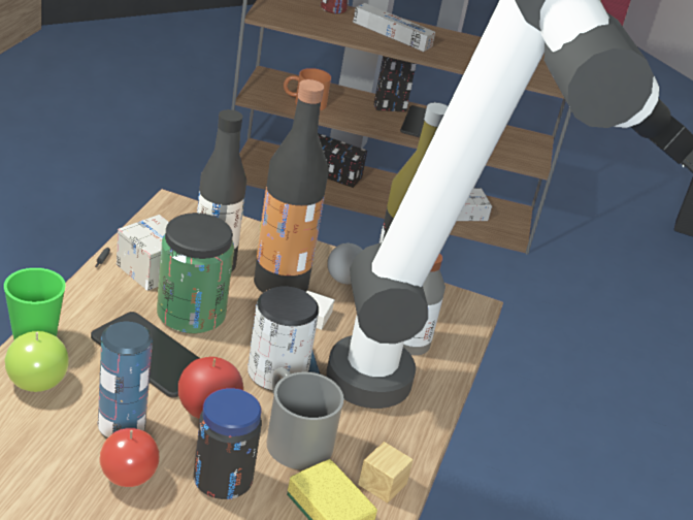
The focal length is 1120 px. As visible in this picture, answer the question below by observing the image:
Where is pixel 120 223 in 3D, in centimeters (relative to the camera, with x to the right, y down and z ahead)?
(-55.9, -9.0, 278.5)

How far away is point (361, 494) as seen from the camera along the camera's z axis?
120.1 centimetres

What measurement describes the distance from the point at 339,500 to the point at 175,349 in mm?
313

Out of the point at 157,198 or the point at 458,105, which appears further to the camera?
the point at 157,198

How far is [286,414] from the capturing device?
122.0 centimetres

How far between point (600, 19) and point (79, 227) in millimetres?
1912

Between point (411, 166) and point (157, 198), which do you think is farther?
point (157, 198)

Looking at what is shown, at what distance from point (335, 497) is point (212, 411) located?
0.536ft

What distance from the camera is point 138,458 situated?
3.832 ft

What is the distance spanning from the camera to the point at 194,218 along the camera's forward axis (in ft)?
4.578

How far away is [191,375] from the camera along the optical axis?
4.157ft

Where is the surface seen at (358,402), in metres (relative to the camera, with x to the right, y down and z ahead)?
(0.014, 0.172, 1.350)

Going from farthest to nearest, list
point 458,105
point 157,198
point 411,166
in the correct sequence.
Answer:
point 157,198
point 411,166
point 458,105

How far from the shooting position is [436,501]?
2185 millimetres

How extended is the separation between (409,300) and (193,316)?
0.291 metres

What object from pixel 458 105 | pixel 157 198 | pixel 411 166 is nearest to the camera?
pixel 458 105

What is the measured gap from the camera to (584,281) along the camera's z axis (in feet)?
9.520

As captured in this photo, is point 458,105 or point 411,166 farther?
point 411,166

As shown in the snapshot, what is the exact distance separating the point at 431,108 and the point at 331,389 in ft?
1.200

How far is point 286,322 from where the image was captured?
1.294 metres

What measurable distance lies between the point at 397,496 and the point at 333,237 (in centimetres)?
166.9

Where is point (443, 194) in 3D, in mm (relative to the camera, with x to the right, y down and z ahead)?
(106, -71, 1210)

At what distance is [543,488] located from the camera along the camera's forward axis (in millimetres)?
2260
